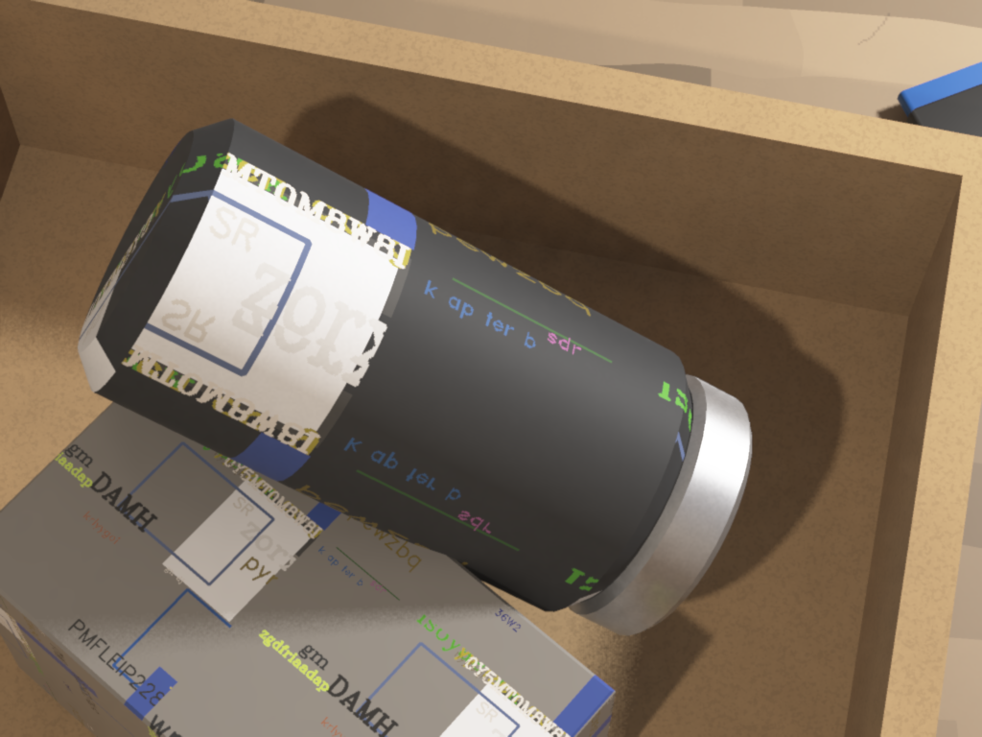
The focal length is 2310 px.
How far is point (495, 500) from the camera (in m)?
0.47
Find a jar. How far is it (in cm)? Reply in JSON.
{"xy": [414, 383], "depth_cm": 45.6}
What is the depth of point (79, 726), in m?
0.55
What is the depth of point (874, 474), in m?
0.57
